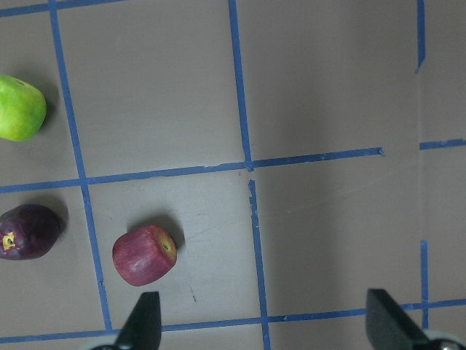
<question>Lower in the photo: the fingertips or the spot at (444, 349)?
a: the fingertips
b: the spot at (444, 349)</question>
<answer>b</answer>
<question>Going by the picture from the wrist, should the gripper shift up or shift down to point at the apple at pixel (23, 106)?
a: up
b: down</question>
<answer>a</answer>
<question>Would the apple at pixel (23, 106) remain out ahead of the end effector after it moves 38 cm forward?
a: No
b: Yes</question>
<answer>a</answer>
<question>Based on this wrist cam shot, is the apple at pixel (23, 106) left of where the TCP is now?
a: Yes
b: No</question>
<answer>a</answer>
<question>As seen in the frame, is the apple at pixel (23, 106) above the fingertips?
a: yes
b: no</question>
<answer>a</answer>
